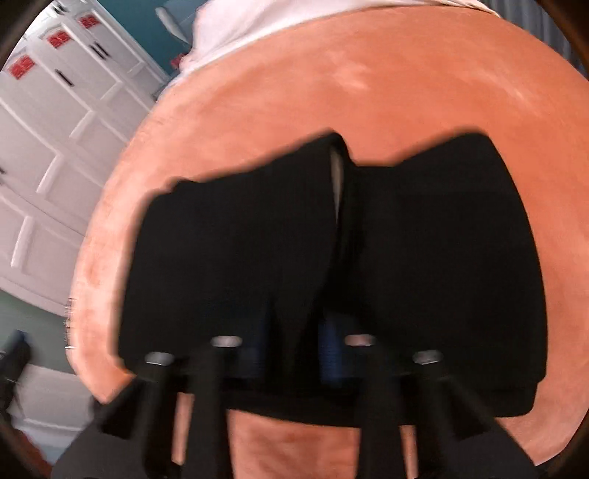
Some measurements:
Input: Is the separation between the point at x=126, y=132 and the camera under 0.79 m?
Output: no
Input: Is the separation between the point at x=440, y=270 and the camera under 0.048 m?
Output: no
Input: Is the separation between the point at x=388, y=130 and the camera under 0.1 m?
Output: no
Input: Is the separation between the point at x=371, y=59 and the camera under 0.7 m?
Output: yes
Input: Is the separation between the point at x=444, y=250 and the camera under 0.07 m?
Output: no
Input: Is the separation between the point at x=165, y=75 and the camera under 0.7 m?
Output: no
